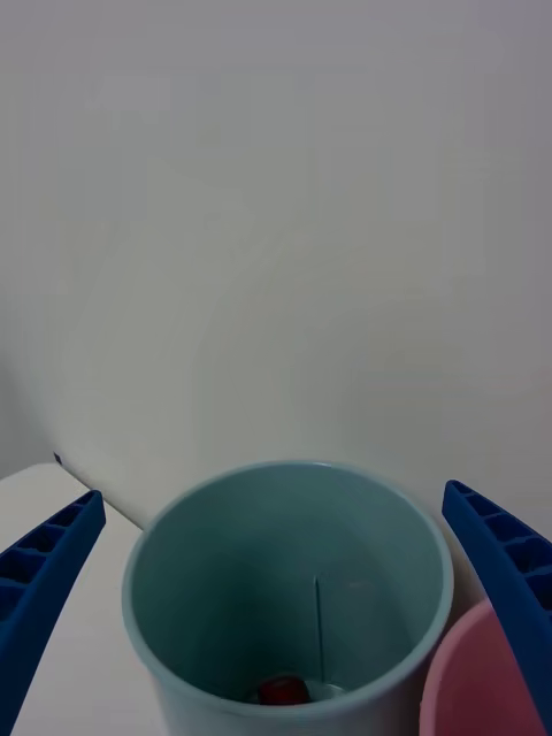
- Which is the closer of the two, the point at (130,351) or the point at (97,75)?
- The point at (97,75) is nearer.
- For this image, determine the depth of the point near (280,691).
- 35.4cm or so.
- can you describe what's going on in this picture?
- a pale teal round container sits on a white surface in front of a plain pale wall, with a small red object at the bottom of it. part of a pink container shows beside it on the right. two blue gripper fingers come in from the left and right edges.
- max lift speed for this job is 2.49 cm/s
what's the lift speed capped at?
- 2.49 cm/s
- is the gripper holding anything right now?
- no, the blue fingers are open with nothing between their tips.
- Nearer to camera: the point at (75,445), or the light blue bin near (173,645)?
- It's the light blue bin near (173,645).
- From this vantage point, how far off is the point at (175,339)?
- Close to 40.1cm.
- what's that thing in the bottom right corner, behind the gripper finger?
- it's a pink container, only partly in view.
